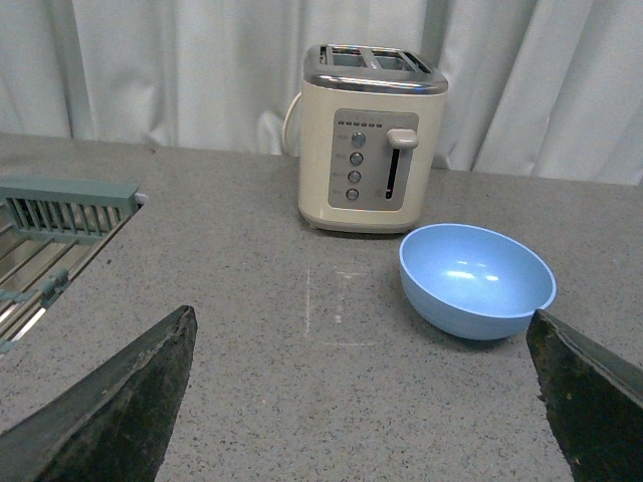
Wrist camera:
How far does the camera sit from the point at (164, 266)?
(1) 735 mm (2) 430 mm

2

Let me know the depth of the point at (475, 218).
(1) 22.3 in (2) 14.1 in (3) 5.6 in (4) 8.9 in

1

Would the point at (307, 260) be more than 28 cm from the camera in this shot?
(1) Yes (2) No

1

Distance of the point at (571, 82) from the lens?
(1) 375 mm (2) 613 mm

2

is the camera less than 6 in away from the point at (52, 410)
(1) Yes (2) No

1

